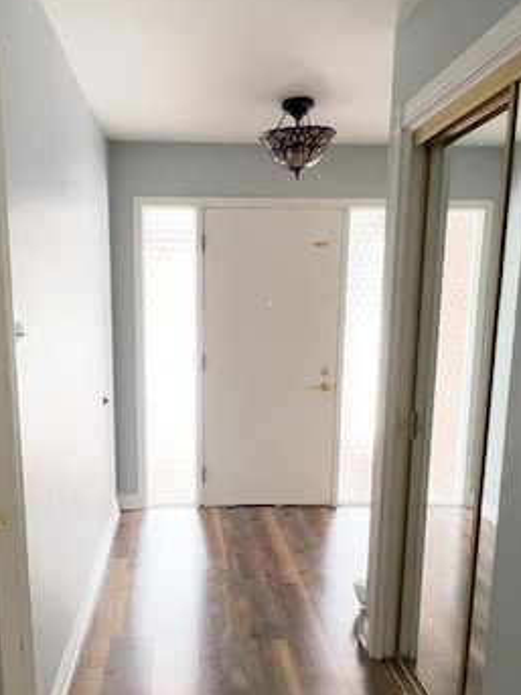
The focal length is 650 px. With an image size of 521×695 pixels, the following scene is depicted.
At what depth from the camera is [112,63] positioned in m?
2.95

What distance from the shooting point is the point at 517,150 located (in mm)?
2090

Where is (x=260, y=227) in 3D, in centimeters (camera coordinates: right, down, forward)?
(-3, -74, 453)

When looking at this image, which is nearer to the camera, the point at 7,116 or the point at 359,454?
the point at 7,116

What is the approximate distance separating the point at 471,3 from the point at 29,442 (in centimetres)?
175

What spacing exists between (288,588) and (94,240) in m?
2.16

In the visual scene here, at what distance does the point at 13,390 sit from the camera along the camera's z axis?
167 centimetres

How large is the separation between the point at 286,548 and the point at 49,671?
2028 millimetres

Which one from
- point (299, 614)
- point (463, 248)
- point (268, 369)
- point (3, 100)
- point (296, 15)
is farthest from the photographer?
point (268, 369)

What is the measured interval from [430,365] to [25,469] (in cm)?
155

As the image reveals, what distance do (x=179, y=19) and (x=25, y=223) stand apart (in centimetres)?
102

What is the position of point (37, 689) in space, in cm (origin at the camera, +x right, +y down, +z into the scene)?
(-68, 105, 178)

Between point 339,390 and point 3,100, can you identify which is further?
point 339,390

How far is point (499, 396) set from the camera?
2.02m

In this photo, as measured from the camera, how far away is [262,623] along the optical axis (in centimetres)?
288

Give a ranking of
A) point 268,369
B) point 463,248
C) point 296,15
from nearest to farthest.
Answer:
point 296,15
point 463,248
point 268,369

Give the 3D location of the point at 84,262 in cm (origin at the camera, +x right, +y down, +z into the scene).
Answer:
(-89, -39, 323)

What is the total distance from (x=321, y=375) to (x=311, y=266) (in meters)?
0.75

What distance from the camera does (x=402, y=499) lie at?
8.34 feet

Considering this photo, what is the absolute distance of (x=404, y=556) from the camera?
259 cm

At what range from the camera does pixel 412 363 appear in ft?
8.40

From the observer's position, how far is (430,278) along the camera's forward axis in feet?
8.33

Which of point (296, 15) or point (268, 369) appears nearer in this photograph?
point (296, 15)
